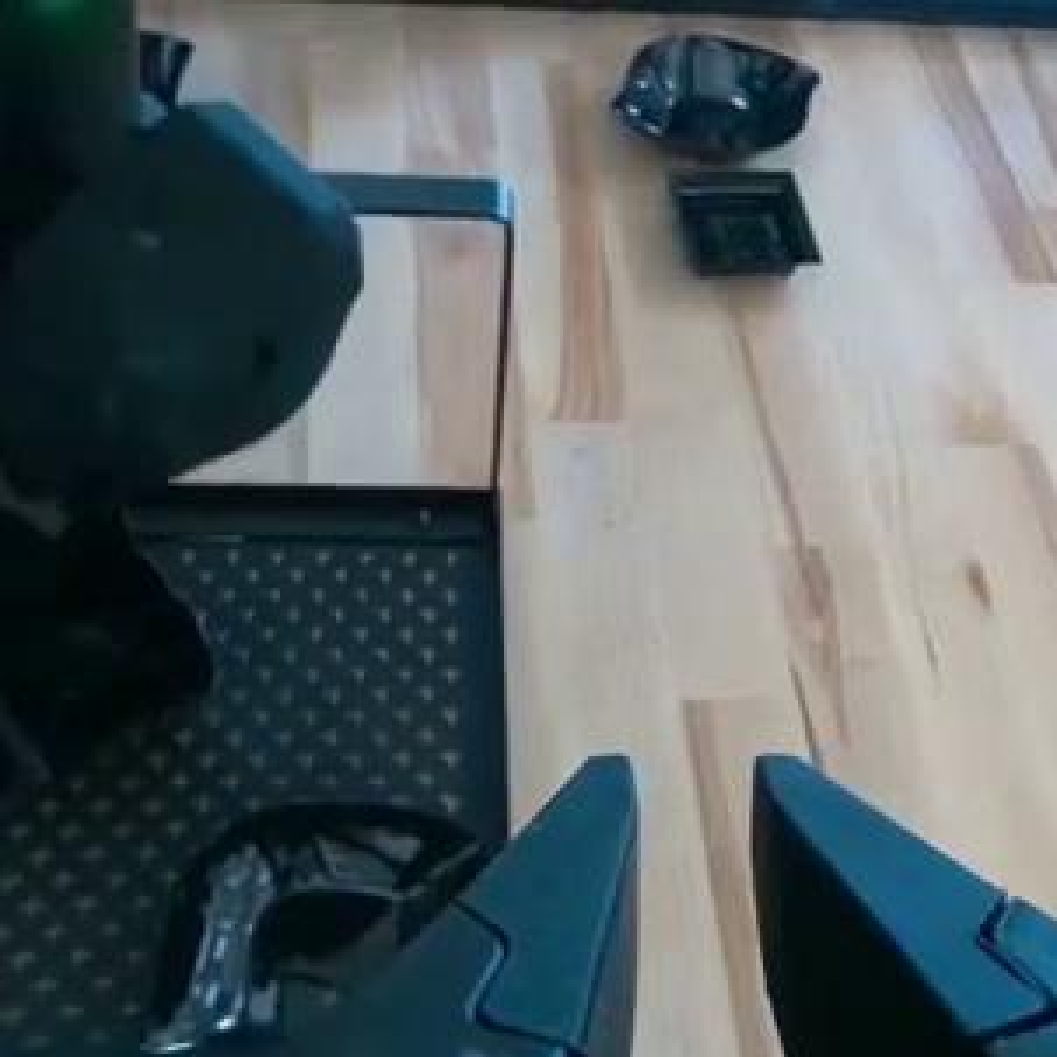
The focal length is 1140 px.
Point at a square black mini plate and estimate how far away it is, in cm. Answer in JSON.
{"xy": [743, 222], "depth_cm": 52.7}
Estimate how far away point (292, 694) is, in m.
0.393
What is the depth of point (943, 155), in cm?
58.5
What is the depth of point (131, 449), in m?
0.209
